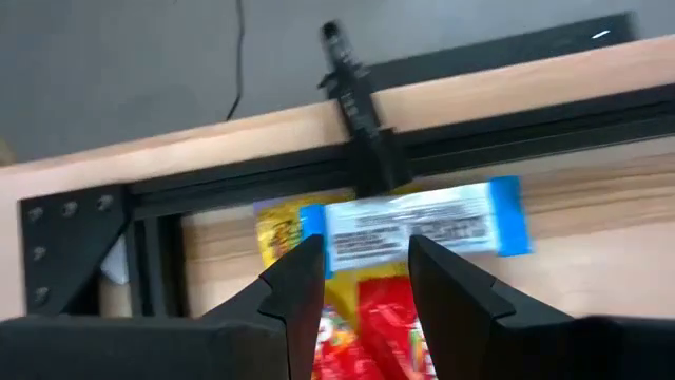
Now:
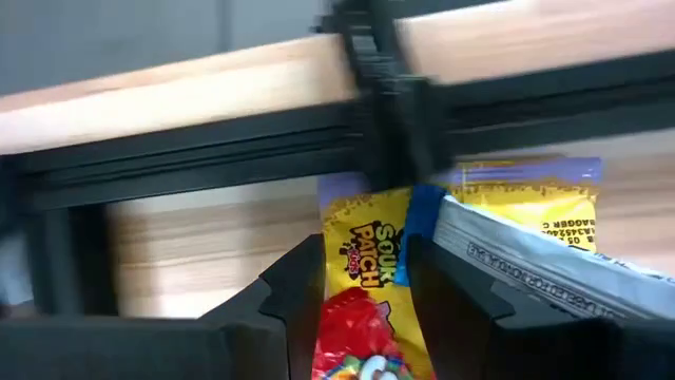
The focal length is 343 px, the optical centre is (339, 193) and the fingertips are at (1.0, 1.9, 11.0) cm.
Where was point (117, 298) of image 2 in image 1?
[187, 284]
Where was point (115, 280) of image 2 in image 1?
[186, 271]
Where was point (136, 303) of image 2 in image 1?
[200, 288]
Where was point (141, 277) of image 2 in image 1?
[205, 269]
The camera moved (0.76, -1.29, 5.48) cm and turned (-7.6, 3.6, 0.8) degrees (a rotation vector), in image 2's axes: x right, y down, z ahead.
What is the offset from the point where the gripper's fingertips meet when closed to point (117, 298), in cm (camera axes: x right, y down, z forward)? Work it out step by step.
Same point in image 1: (187, 284)
Lens distortion: small
Without the rotation = (187, 284) rotated by (7.6, -3.6, -0.8) degrees = (166, 241)
Disparity in y = 241 − 298 = -57 px
Pixels from centre = 241 − 193 = 48 px
Depth = (focal length × move down − pixels from centre × move ahead) / disparity = (343 × (-1.29) − 48 × 5.48) / (-57) = (-442.47 − 263.04) / (-57) = -705.51 / (-57) = 12.4 cm
Right of the camera = (x − centre x) × depth / focal length = (117 − 339) × 12.4 / 343 = -8.0 cm
Down from the camera = (y − centre y) × depth / focal length = (298 − 193) × 12.4 / 343 = 3.8 cm
Offset = (right, down, depth) − fingertips = (-8.0, 3.8, 12.4) − (1.0, 1.9, 11.0) = (-9.0, 1.9, 1.4) cm
Between the fingers? no
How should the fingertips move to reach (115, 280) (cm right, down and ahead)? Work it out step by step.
Same point in image 1: (186, 271)
Lens distortion: small
Without the rotation = (186, 271) rotated by (7.6, -3.6, -0.8) degrees = (164, 228)
Disparity in y = 228 − 280 = -52 px
Pixels from centre = 228 − 193 = 35 px
Depth = (focal length × move down − pixels from centre × move ahead) / disparity = (343 × (-1.29) − 35 × 5.48) / (-52) = (-442.47 − 191.8) / (-52) = -634.27 / (-52) = 12.2 cm
Right of the camera = (x − centre x) × depth / focal length = (115 − 339) × 12.2 / 343 = -8.0 cm
Down from the camera = (y − centre y) × depth / focal length = (280 − 193) × 12.2 / 343 = 3.1 cm
Offset = (right, down, depth) − fingertips = (-8.0, 3.1, 12.2) − (1.0, 1.9, 11.0) = (-9.0, 1.2, 1.2) cm
Between the fingers? no
